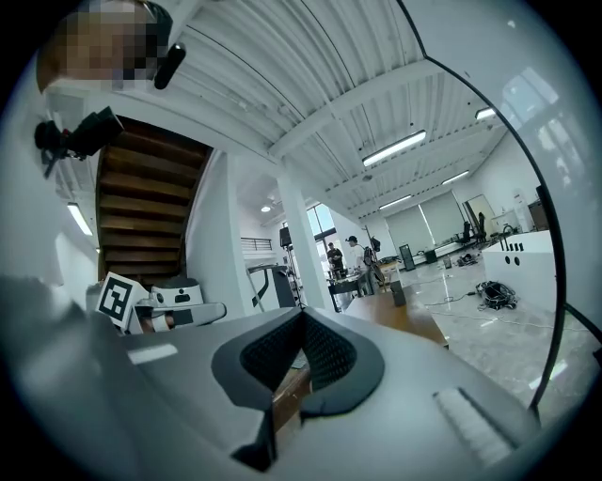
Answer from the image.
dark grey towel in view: No.
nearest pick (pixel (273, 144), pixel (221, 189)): pixel (221, 189)
